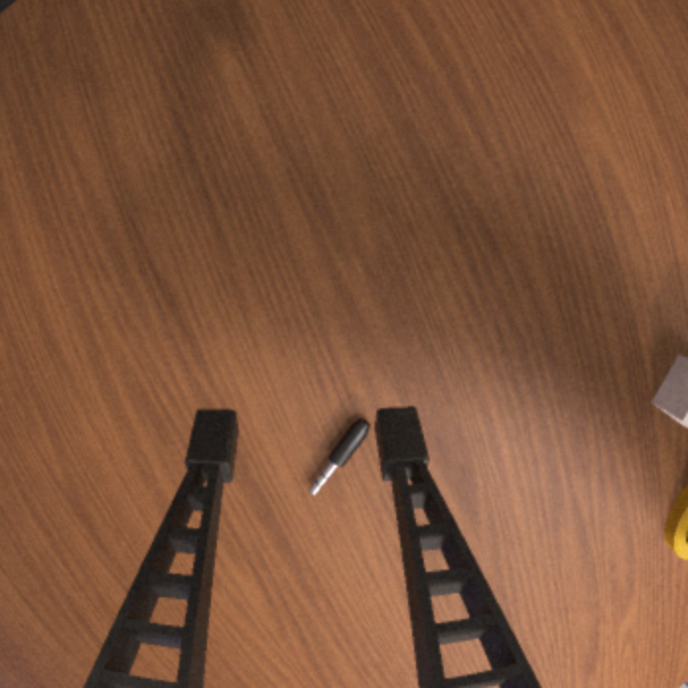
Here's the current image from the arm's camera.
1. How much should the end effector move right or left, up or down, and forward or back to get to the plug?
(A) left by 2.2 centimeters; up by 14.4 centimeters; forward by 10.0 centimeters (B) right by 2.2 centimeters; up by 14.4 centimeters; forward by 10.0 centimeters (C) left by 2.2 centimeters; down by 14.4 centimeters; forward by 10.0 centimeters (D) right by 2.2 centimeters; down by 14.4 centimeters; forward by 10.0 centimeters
D
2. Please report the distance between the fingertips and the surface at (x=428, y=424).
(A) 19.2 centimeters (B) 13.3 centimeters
A
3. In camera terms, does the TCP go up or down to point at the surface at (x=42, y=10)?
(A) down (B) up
B
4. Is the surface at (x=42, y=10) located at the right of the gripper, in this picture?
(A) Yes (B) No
B
